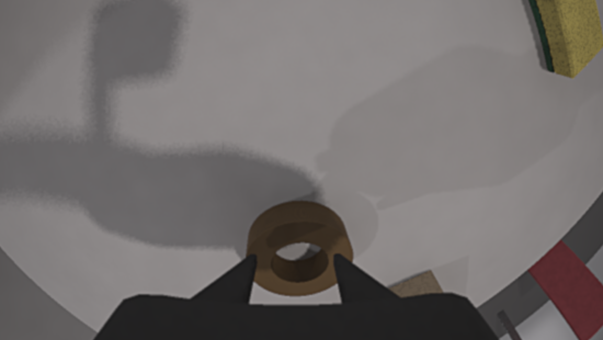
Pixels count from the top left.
whats closer to the camera the spot at pixel x=271, y=101 or the spot at pixel x=362, y=185 spot at pixel x=271, y=101
How far away from the viewer does the spot at pixel x=211, y=249 sit (inches)? 6.2
Range to the sponge located at x=553, y=23 (inches)? 3.6
What's the camera depth reading for the spot at pixel x=148, y=235 (inches)? 5.9
please estimate depth for the spot at pixel x=265, y=211
Report lengths in inches. 5.7
Less than 12 in between the lens and the spot at pixel x=33, y=201? (yes/no) yes
Depth reading at the spot at pixel x=464, y=197 (inches)? 6.2
Find the real distance, not the image one, between the sponge located at x=553, y=23 and the spot at pixel x=33, y=201. Report lengths in inches. 14.5
